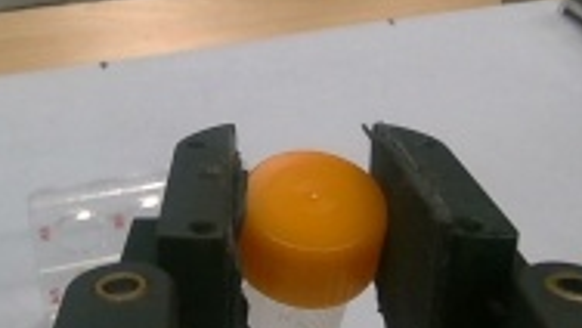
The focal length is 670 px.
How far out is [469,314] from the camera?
82 mm

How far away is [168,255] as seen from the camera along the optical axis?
7.7 cm

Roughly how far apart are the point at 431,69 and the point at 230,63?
0.13m

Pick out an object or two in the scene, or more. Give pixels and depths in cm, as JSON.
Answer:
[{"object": "orange-capped tube", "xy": [308, 267], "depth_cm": 9.5}]

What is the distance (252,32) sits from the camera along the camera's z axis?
1.552 ft

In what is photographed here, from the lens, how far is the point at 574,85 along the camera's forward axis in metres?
0.44

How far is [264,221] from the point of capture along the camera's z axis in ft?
0.32

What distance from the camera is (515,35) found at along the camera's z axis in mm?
479

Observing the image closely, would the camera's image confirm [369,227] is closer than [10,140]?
Yes

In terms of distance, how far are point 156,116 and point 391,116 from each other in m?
0.14

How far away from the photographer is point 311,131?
375 mm

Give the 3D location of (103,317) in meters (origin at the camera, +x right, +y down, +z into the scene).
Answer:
(-0.019, 0.015, 0.066)

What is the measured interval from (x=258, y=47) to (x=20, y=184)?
0.18 m

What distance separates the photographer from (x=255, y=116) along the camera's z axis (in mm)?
378

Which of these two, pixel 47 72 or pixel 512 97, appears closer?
pixel 47 72

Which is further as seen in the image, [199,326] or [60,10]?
[60,10]

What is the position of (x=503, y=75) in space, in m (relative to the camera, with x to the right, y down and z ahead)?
(0.134, -0.056, 0.441)

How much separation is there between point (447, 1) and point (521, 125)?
17.1 cm
